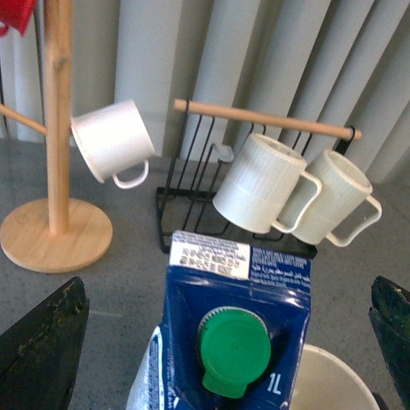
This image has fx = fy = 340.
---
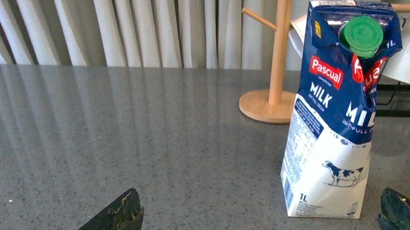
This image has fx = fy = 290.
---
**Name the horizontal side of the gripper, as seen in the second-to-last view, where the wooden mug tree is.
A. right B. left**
B. left

